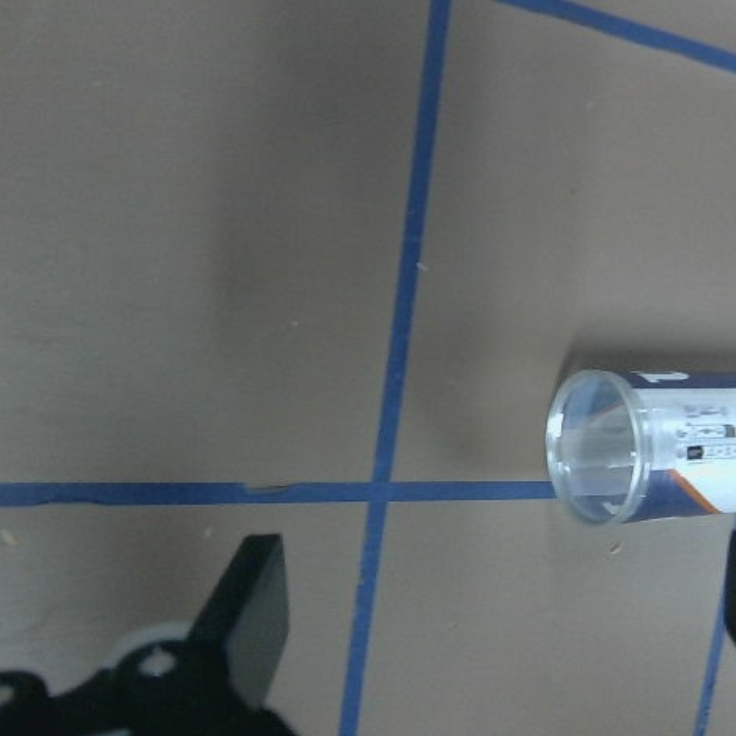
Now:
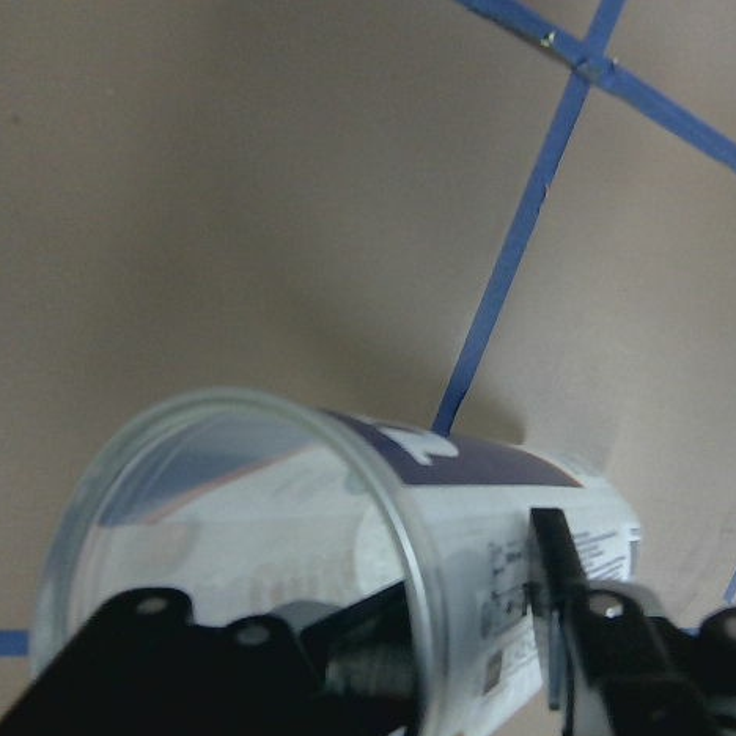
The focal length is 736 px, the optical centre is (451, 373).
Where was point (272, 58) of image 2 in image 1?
[668, 130]
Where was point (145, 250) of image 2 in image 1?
[623, 245]
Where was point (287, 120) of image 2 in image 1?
[677, 161]
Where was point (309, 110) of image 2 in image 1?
[686, 153]
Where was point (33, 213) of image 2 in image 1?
[578, 235]
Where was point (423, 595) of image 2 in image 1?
moved
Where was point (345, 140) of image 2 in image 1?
[704, 165]
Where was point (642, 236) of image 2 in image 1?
out of view
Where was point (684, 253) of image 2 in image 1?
out of view
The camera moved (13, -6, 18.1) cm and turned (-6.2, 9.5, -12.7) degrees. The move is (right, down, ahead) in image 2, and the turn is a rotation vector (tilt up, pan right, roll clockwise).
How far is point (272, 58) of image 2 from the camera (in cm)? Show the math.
In image 1: (668, 130)
Lens distortion: small
With the camera's turn undone = (668, 130) rotated by (6.2, -9.5, 12.7) degrees = (603, 92)
Shift in x = 603 - 272 = 331 px
Pixels from centre = 603 - 451 = 152 px
Depth = (focal length * move right - pixels from centre * move ahead) / shift = (736 * 13 - 152 * 18.1) / 331 = (9568 - 2751.2) / 331 = 6816.8 / 331 = 20.6 cm
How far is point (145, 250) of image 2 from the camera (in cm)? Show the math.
In image 1: (623, 245)
Lens distortion: small
With the camera's turn undone = (623, 245) rotated by (6.2, -9.5, 12.7) degrees = (534, 194)
Shift in x = 534 - 145 = 389 px
Pixels from centre = 534 - 451 = 83 px
Depth = (focal length * move right - pixels from centre * move ahead) / shift = (736 * 13 - 83 * 18.1) / 389 = (9568 - 1502.3) / 389 = 8065.7 / 389 = 20.7 cm
